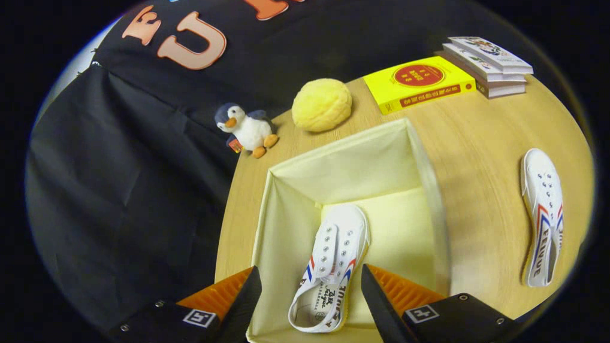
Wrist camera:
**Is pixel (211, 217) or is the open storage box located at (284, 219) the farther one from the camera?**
pixel (211, 217)

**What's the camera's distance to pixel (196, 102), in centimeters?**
74.4 cm

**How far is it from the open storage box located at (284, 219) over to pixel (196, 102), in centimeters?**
80.4 cm

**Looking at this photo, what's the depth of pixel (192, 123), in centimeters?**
80.6 cm

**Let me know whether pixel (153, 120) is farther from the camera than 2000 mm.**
no

